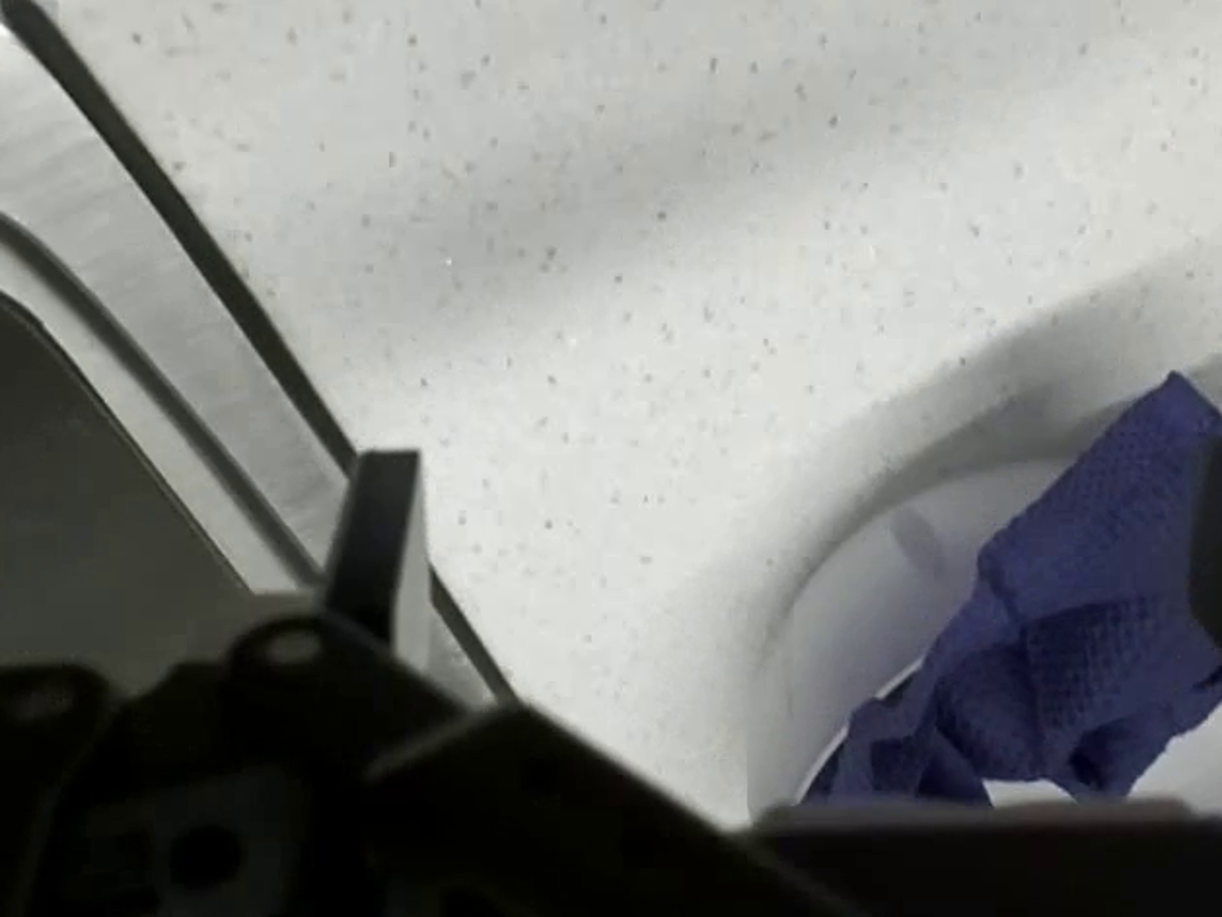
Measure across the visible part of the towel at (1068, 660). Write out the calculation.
Physical size ≈ 7.4 cm
Edges: (978, 566), (1158, 754)
Apparent size = √((1158 - 978)² + (754 - 566)²) = 260 px
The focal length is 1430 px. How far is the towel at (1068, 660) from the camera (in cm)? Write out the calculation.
Depth = focal length · physical size / apparent size = 1430 · 7.4 / 260 = 40.7 cm
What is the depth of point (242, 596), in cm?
45.0
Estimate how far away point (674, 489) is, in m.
0.451
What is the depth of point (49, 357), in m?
0.388
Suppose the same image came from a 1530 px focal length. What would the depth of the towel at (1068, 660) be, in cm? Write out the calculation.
Depth = focal length · physical size / apparent size = 1530 · 7.4 / 260 = 43.5 cm
